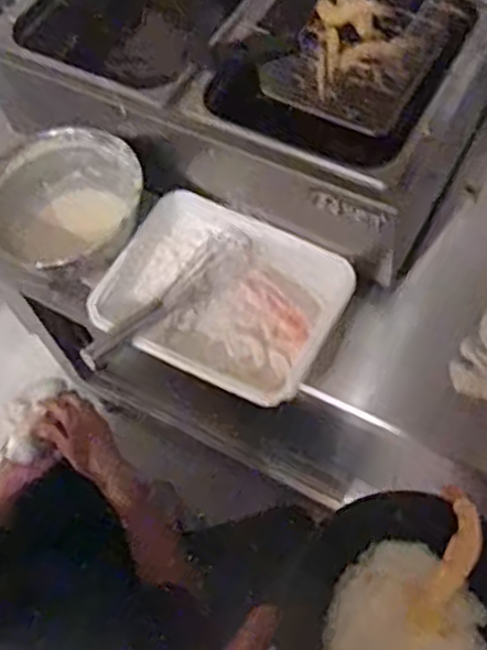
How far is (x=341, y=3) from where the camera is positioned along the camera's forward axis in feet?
2.875

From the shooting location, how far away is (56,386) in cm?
127.1

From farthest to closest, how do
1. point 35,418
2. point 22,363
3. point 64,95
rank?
1. point 22,363
2. point 35,418
3. point 64,95

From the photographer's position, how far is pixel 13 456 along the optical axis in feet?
4.136

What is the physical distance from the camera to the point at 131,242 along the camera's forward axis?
35.78 inches

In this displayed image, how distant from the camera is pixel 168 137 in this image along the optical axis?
87.5 centimetres

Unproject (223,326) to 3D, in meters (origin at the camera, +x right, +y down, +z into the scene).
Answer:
(-0.024, 0.001, 0.899)

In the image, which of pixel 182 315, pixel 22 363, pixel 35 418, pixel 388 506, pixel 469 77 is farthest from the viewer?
pixel 22 363

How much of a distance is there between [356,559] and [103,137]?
61.5cm

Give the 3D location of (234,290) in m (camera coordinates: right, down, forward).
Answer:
(-0.011, -0.043, 0.902)

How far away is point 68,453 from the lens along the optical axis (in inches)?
46.37

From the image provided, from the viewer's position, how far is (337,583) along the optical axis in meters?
0.569

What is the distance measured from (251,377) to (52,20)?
1.765ft

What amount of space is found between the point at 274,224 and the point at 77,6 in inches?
15.93

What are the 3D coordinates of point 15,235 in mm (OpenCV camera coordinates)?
(-296, -119, 985)

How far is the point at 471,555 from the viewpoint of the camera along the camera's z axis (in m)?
0.542

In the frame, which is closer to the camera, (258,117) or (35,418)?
(258,117)

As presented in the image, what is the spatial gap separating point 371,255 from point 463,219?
27.7 centimetres

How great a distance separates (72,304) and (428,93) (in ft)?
1.614

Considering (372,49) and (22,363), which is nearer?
(372,49)

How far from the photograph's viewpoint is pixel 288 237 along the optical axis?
2.895ft

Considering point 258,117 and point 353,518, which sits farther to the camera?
point 258,117

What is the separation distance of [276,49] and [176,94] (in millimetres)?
128
